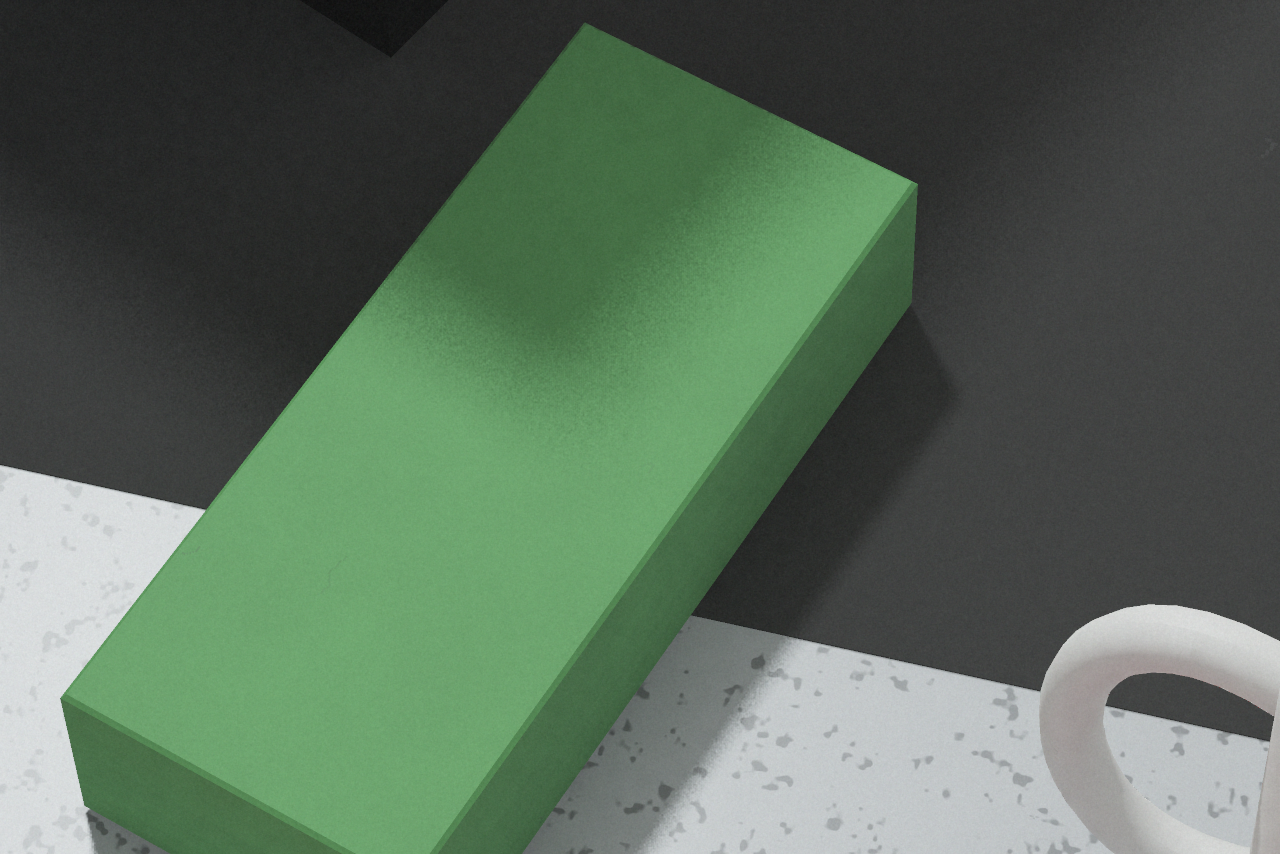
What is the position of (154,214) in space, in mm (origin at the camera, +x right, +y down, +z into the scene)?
(-86, -38, 891)

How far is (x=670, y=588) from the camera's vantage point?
0.826 meters

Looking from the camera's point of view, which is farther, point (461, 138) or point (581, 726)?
point (461, 138)

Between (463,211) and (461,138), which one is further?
(461,138)

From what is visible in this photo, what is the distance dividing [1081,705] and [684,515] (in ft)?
0.288

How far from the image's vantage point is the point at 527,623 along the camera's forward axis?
2.627ft

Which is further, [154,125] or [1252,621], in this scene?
[154,125]

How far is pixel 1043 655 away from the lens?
0.839 metres

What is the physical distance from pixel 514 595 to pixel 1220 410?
0.138 m

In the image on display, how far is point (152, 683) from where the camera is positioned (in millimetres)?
796

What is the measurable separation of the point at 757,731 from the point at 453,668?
6.2cm

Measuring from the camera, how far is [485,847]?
800 mm

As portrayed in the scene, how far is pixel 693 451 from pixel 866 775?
0.061 m

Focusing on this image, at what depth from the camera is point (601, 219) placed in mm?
843

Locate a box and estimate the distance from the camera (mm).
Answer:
(502, 480), 815 mm

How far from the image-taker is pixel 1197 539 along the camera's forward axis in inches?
33.50

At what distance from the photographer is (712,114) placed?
2.804 ft

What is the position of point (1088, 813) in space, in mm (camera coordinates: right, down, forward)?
(70, 60, 781)
